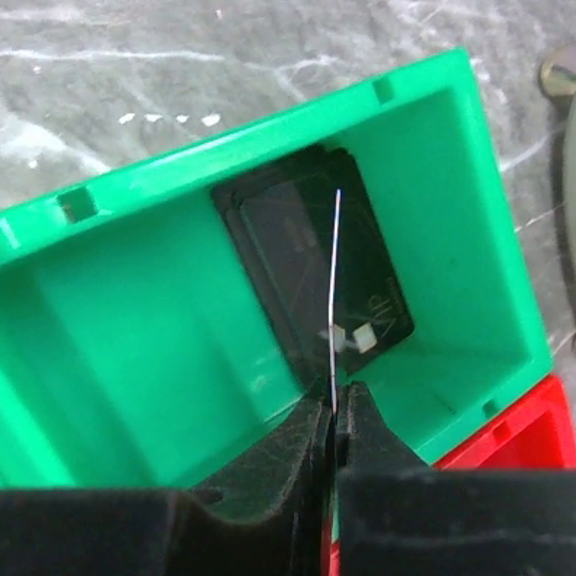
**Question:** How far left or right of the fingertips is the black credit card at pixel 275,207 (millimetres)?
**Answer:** 32 to the left

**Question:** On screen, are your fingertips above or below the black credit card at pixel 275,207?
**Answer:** Below.

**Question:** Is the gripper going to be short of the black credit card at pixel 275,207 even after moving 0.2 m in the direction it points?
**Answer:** No.

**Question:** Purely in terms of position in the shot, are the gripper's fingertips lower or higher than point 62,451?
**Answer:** Higher.

